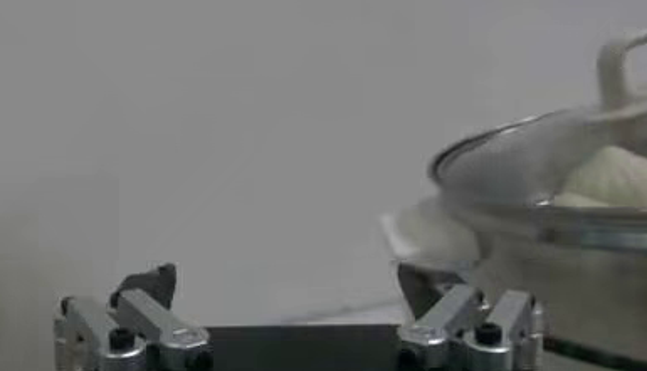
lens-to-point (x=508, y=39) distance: 64.9 centimeters
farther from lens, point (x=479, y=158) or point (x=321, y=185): Point (x=321, y=185)
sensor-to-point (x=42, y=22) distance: 60.8 centimeters
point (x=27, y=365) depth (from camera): 69.3 centimeters
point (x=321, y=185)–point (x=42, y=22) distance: 38.6 centimeters
